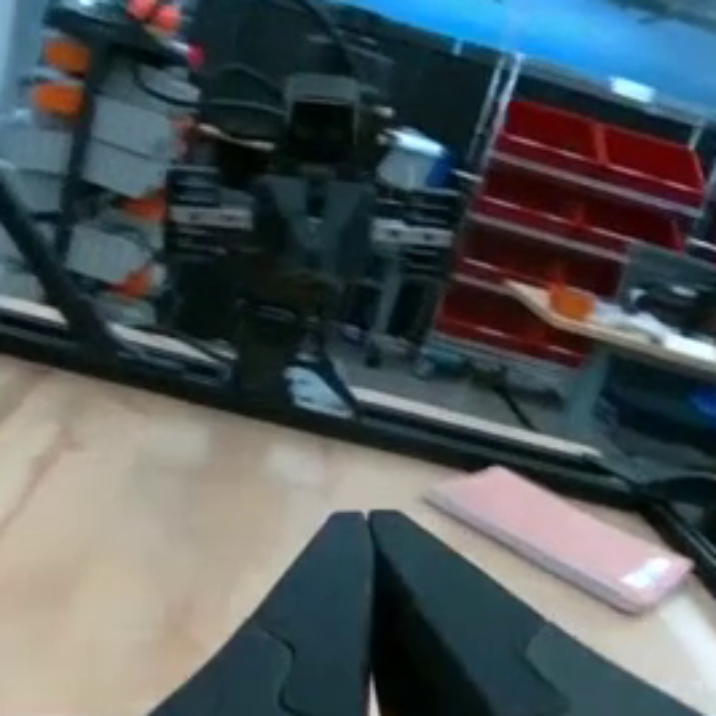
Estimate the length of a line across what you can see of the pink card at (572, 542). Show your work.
Real span ≈ 17.9 cm
Opposite edges: (448, 480), (671, 592)
Span in the image = √((671 - 448)² + (592 - 480)²) = 250 px
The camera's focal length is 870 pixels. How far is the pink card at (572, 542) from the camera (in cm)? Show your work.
Distance = focal length · real span / span in the image = 870 · 17.9 / 250 = 62.3 cm
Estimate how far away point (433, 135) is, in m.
4.473
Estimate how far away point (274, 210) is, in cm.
50.3
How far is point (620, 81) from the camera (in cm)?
468.8
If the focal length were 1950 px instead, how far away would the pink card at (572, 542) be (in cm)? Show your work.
Distance = focal length · real span / span in the image = 1950 · 17.9 / 250 = 139.6 cm
